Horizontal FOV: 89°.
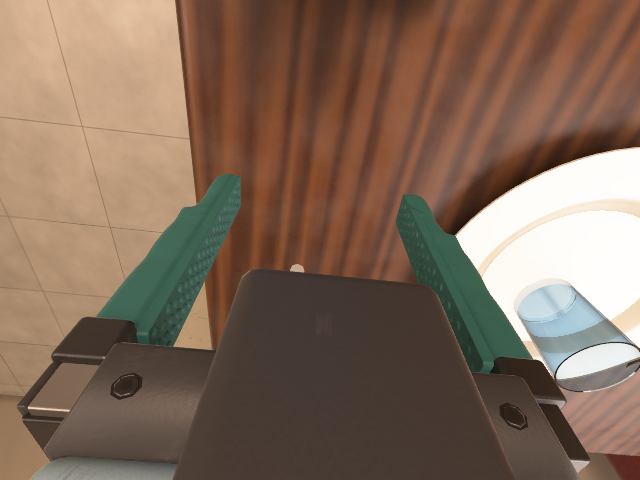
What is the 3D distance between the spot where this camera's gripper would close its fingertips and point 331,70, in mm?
99

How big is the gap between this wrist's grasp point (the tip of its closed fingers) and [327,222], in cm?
10.5

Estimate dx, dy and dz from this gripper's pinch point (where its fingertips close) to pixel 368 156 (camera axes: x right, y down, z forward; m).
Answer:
(0.035, -0.041, 0.073)

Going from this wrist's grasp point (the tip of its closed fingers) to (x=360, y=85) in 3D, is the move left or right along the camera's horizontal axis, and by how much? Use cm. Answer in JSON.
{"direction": "right", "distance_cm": 2.6}

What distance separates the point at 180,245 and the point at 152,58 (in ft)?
3.254

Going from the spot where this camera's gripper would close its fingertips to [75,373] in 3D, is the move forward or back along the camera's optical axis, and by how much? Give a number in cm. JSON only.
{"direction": "back", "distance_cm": 10.3}

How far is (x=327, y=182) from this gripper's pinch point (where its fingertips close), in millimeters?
88

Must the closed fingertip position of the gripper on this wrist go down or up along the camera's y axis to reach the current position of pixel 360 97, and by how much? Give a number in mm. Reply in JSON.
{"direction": "up", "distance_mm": 75}

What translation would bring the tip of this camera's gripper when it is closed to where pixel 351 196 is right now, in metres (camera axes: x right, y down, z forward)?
(0.024, -0.014, 0.091)

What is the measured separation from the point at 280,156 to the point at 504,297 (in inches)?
9.52

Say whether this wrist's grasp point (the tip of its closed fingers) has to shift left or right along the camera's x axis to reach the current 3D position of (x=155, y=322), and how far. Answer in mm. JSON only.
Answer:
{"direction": "left", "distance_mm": 41}

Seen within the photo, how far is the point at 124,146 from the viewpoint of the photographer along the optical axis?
39.47 inches

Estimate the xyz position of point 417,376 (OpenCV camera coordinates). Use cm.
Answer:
(1.1, 1.6, 3.7)

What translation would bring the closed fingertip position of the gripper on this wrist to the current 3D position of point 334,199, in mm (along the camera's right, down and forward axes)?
(11, -12, 93)

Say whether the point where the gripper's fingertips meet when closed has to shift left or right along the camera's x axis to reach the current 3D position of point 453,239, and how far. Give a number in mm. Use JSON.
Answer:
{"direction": "right", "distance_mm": 52}

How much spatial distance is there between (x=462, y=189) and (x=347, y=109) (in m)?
0.109

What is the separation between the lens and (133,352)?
0.060 meters

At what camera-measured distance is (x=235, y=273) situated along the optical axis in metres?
0.303

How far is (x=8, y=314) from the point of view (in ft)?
4.638

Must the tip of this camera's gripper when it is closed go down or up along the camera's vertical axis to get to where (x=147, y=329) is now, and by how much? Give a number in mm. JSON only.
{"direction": "down", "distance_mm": 42}
